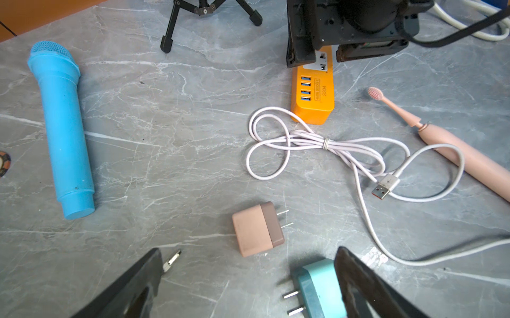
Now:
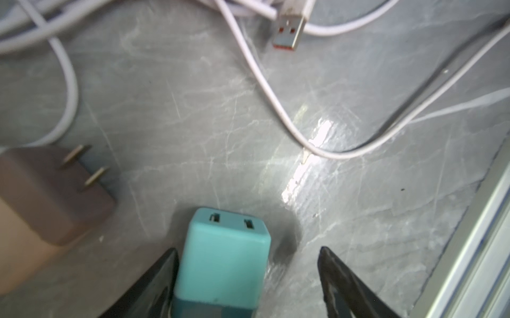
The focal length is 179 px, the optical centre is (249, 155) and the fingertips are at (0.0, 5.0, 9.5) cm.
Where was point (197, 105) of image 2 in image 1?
[328, 211]
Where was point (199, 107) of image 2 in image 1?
[329, 212]
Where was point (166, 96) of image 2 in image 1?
[316, 201]
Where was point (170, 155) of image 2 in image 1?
[310, 228]
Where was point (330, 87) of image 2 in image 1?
[398, 230]
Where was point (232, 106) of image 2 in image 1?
[345, 218]
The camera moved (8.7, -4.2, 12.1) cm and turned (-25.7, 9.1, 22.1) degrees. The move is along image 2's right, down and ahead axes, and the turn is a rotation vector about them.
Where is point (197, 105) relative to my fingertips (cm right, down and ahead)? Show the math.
Same point in image 1: (328, 211)
Lens distortion: small
With the camera's turn undone = (328, 211) rotated by (25.7, -9.1, -22.1) degrees = (295, 103)
Shift in x = 295 - 197 = 98 px
Pixels from centre = 295 - 249 = 46 px
Depth = (focal length * move right - pixels from centre * move ahead) / shift = (179 * 8.7 - 46 * 12.1) / 98 = (1557.3 - 556.6) / 98 = 1000.7 / 98 = 10.2 cm
Right of the camera ≈ -3.0 cm
Down from the camera ≈ -2.7 cm
Offset = (right, down, depth) - fingertips = (-3.0, -2.7, 10.2) - (0.0, 5.0, 9.5) = (-3.0, -7.7, 0.7) cm
Between the fingers? no
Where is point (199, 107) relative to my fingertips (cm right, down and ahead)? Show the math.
Same point in image 1: (329, 212)
Lens distortion: small
With the camera's turn undone = (329, 212) rotated by (25.7, -9.1, -22.1) degrees = (296, 104)
Shift in x = 296 - 199 = 97 px
Pixels from centre = 296 - 249 = 47 px
Depth = (focal length * move right - pixels from centre * move ahead) / shift = (179 * 8.7 - 47 * 12.1) / 97 = (1557.3 - 568.7) / 97 = 988.6 / 97 = 10.2 cm
Right of the camera ≈ -2.9 cm
Down from the camera ≈ -2.5 cm
Offset = (right, down, depth) - fingertips = (-2.9, -2.5, 10.2) - (0.0, 5.0, 9.5) = (-2.9, -7.5, 0.7) cm
Between the fingers? no
